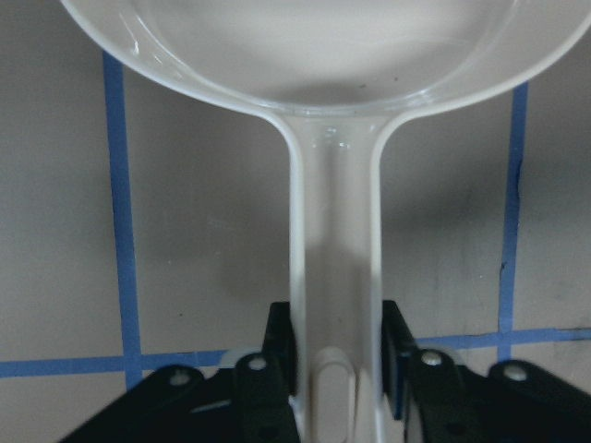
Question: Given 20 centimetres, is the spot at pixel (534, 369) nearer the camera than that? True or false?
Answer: True

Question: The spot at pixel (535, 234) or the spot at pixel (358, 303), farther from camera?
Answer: The spot at pixel (535, 234) is further away.

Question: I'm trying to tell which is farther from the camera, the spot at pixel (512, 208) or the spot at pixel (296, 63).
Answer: That would be the spot at pixel (512, 208).

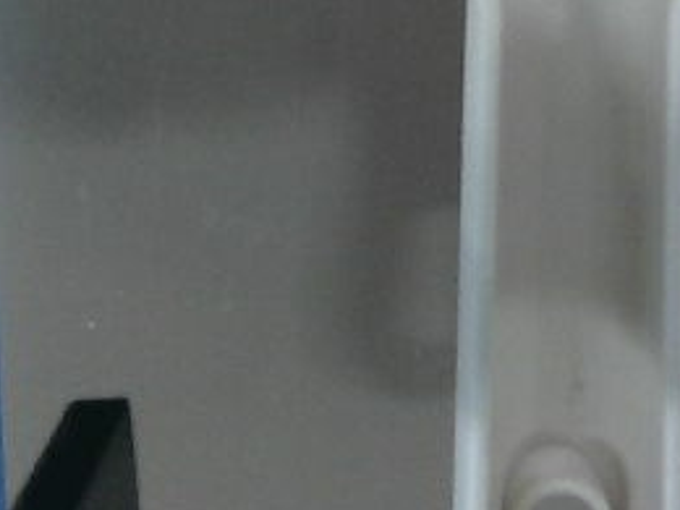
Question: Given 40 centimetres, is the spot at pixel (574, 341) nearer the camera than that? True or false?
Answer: True

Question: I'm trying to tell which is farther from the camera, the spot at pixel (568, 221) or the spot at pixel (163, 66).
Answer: That would be the spot at pixel (163, 66).

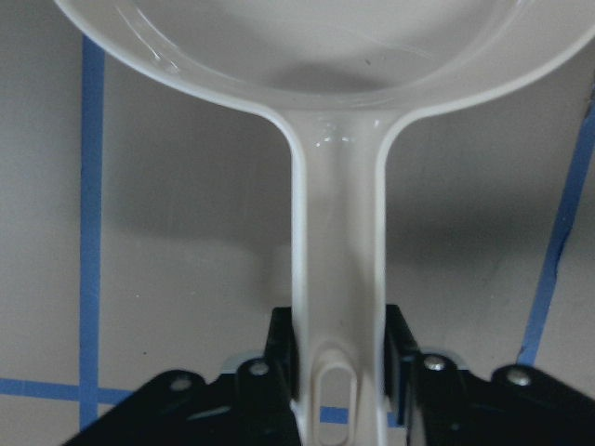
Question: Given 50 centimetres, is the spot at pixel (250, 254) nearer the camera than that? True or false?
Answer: True

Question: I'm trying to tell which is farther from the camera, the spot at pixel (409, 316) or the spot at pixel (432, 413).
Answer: That would be the spot at pixel (409, 316).

